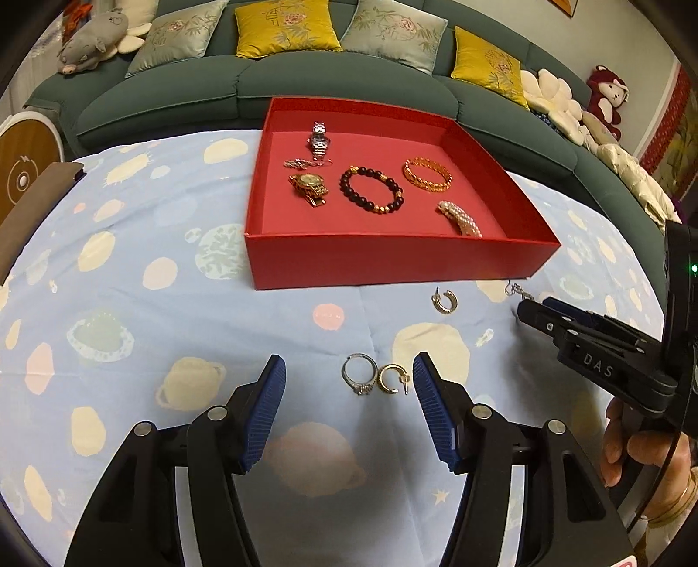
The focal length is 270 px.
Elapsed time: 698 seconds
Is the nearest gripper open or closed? The nearest gripper is open.
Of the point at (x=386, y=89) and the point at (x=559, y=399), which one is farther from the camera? The point at (x=386, y=89).
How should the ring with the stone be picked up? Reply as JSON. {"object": "ring", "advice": "Pinch the band gently and avoid pressing on the stone."}
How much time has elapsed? 698 seconds
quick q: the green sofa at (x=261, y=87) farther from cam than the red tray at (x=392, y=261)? Yes.
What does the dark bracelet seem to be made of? Round beads
